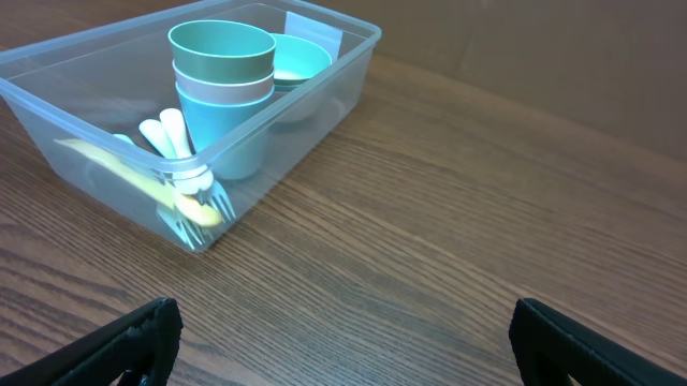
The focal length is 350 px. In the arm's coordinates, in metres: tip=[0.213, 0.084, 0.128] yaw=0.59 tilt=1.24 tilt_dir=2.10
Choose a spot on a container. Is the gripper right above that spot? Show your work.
Container: at (87, 80)
Where the gripper would land: below the picture
Error right in the picture ~ -0.207 m
Error up in the picture ~ 0.232 m
Picture right, in the arm's axes = (cos(yaw), sin(yaw)) = (cos(0.59), sin(0.59)) = (0.831, 0.556)
Picture up, in the arm's axes = (-sin(yaw), cos(yaw)) = (-0.556, 0.831)
Move = error right * picture right + error up * picture up = -0.207 * (0.831, 0.556) + 0.232 * (-0.556, 0.831) = (-0.301, 0.078) m
Goal = tip + move = (0.213, 0.084) + (-0.301, 0.078) = (-0.088, 0.162) m
Distance to move = sqrt((-0.301)**2 + 0.078**2) = 0.311 m
Lined up (within 0.02 m)? 0.311 >= 0.02, so no
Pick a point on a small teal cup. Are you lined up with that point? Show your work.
Small teal cup: at (213, 119)
Where the gripper would land: below the picture
Error right in the picture ~ -0.087 m
Error up in the picture ~ 0.182 m
Picture right, in the arm's axes = (cos(yaw), sin(yaw)) = (cos(0.59), sin(0.59)) = (0.831, 0.556)
Picture up, in the arm's axes = (-sin(yaw), cos(yaw)) = (-0.556, 0.831)
Move = error right * picture right + error up * picture up = -0.087 * (0.831, 0.556) + 0.182 * (-0.556, 0.831) = (-0.173, 0.103) m
Goal = tip + move = (0.213, 0.084) + (-0.173, 0.103) = (0.040, 0.187) m
Distance to move = sqrt((-0.173)**2 + 0.103**2) = 0.201 m
Lined up (within 0.02 m)? 0.201 >= 0.02, so no
